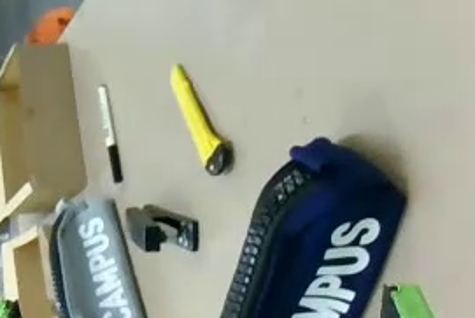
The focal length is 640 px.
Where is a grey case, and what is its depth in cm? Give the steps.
Pixel: (99, 299)
Opposite edges: (55, 288), (132, 269)
Span in pixels = sqrt((132 - 55)**2 + (288 - 269)**2) = 79 px
Physical span ~ 10.1 cm
Distance from the camera = focal length * physical span / span in pixels = 640 * 10.1 / 79 = 81.8 cm
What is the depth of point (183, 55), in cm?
67.6
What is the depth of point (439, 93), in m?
0.376
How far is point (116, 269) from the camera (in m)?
0.811
